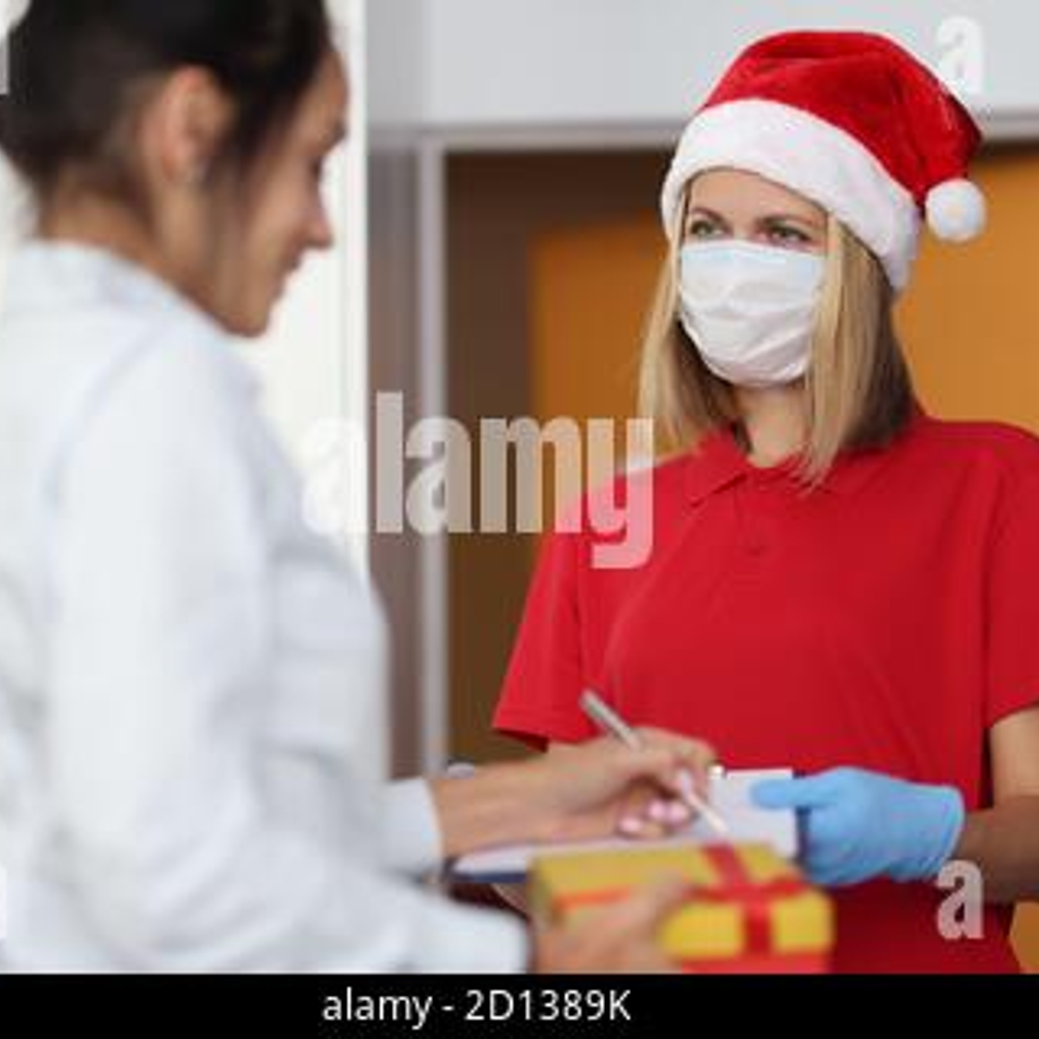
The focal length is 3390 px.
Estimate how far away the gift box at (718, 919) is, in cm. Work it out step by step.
Opposite edges: (532, 905), (832, 905)
Physical size: about 17.5 cm
Apparent size = 832 - 532 = 300 px
Depth = focal length * physical size / apparent size = 3390 * 17.5 / 300 = 197.8 cm
